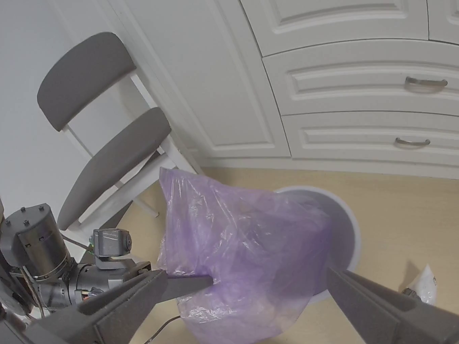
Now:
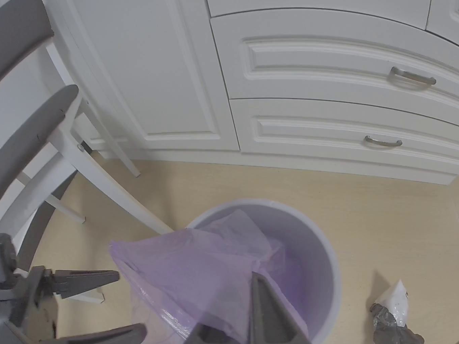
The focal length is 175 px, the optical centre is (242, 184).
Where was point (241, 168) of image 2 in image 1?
[293, 172]
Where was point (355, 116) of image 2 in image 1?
[383, 122]
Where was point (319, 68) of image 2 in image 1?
[347, 86]
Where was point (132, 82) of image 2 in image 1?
[204, 105]
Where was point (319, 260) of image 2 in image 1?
[347, 229]
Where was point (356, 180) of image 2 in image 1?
[395, 179]
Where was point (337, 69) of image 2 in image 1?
[361, 86]
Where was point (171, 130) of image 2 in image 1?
[235, 141]
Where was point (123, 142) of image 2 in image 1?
[193, 152]
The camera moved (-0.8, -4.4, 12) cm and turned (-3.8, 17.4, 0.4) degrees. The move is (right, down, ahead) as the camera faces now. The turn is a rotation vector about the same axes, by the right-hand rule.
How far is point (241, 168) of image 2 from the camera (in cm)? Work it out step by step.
Same point in image 1: (293, 172)
Lens distortion: small
With the camera's turn undone = (293, 172) rotated by (3.8, -17.4, -0.4) degrees = (238, 161)
Disparity in y = 161 - 168 = -7 px, too small to triangulate
Depth by eye: about 61.1 cm
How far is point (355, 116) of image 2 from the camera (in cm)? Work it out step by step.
Same point in image 1: (383, 122)
Lens distortion: too large to triangulate
Depth by eye: about 35.2 cm
